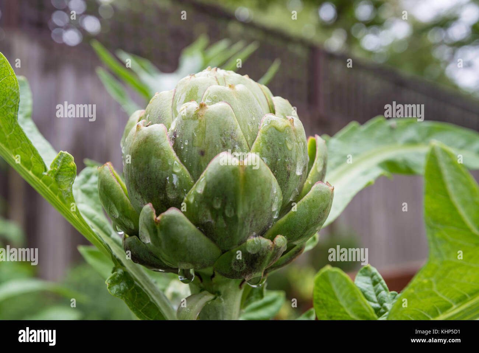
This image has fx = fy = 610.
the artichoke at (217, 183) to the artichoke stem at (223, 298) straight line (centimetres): 5.9
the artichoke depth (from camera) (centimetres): 22.2
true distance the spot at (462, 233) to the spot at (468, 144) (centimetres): 13.7
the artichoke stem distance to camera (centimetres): 25.5
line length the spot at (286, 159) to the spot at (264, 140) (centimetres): 1.2
